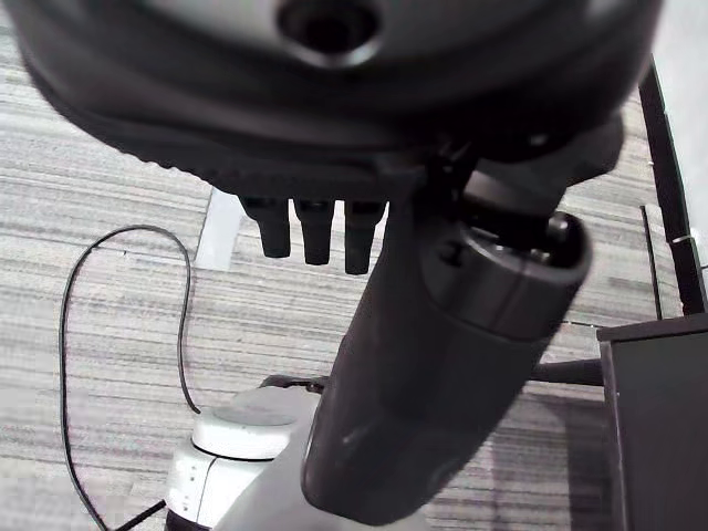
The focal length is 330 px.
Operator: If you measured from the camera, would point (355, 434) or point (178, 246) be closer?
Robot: Point (355, 434).
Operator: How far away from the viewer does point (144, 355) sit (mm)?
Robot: 546 mm.
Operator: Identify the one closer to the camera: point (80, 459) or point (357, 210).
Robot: Point (357, 210).
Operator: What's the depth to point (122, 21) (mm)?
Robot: 40 mm.
